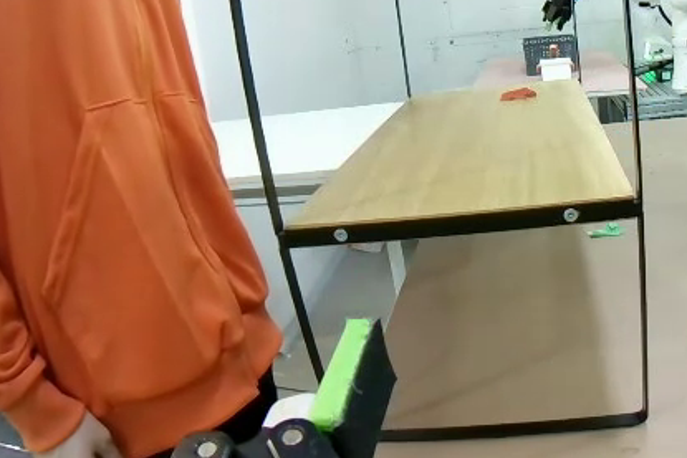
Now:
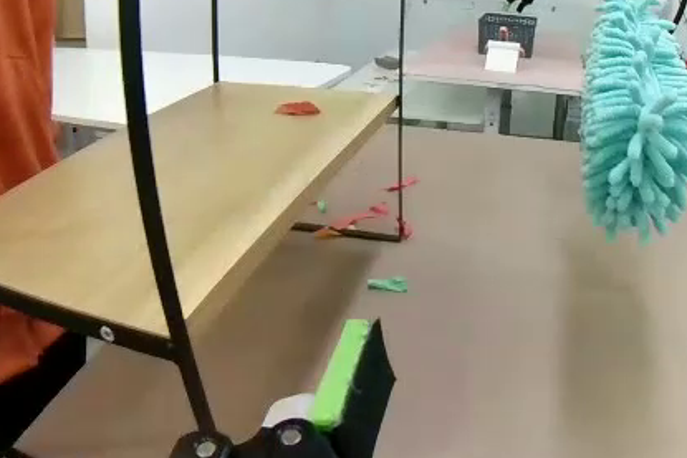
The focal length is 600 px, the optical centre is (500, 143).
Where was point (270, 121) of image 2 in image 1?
[503, 106]
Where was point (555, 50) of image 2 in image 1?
[589, 61]
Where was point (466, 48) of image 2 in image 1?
[515, 73]
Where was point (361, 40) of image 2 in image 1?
[394, 90]
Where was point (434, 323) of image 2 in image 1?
[661, 248]
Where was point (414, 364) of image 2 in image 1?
[666, 275]
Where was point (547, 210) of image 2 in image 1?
out of view
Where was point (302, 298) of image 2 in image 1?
[541, 257]
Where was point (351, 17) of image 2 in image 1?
[383, 68]
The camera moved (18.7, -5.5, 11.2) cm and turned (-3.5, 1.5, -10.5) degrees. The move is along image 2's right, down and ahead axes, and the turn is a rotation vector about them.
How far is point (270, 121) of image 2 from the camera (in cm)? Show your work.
Same point in image 1: (503, 106)
Lens distortion: too large to triangulate
Estimated depth: about 46.5 cm
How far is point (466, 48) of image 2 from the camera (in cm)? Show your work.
Same point in image 1: (515, 73)
Lens distortion: small
Corrected for the turn = (515, 73) rotated by (3.5, -1.5, 10.5) degrees = (515, 38)
Shift in x = 515 - 466 = 49 px
Pixels from centre = 515 - 500 = 15 px
Depth = (focal length * move right - pixels from centre * move ahead) / shift = (600 * 18.7 - 15 * 11.2) / 49 = (11220 - 168) / 49 = 11052 / 49 = 225.6 cm
